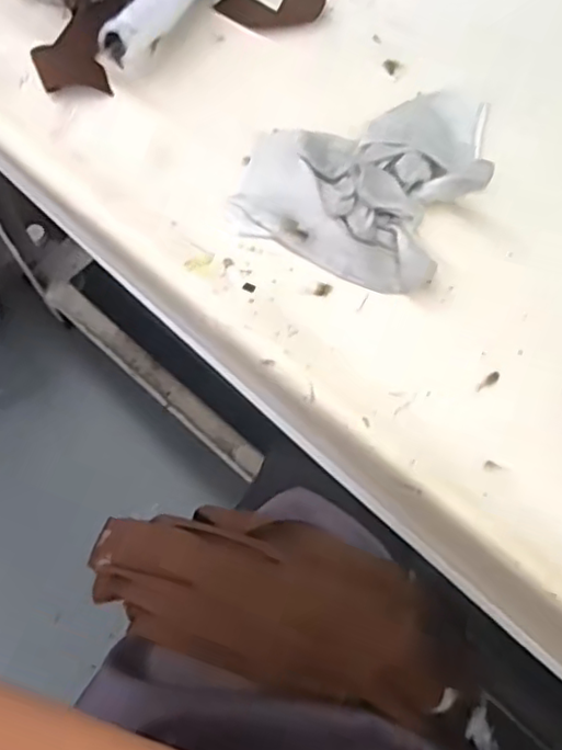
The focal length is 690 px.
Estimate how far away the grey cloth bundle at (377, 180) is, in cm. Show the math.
Endpoints: (239, 180), (491, 180)
Physical span ≈ 15.7 cm
Span in pixels = 491 - 239 = 252 px
Depth = focal length * physical span / span in pixels = 690 * 15.7 / 252 = 43.0 cm
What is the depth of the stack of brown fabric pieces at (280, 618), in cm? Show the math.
Endpoints: (97, 537), (474, 692)
Physical span ≈ 27.8 cm
Span in pixels = sqrt((474 - 97)^2 + (692 - 537)^2) = 408 px
Depth = focal length * physical span / span in pixels = 690 * 27.8 / 408 = 47.0 cm
